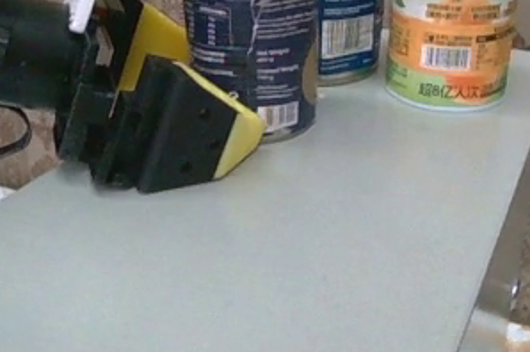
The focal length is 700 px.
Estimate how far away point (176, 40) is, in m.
0.42
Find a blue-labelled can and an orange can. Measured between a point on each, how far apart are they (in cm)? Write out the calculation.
Blue-labelled can: at (253, 29), depth ≈ 35.4 cm
Orange can: at (452, 20), depth ≈ 38.7 cm
Gap in the image plane ≈ 11.2 cm
Depth gap = 38.7 - 35.4 = 3.3 cm
Distance = √(gap in the image plane² + depth gap²) = √(11.2² + 3.3²) = 11.7 cm
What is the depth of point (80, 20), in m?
0.33
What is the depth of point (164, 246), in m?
0.29
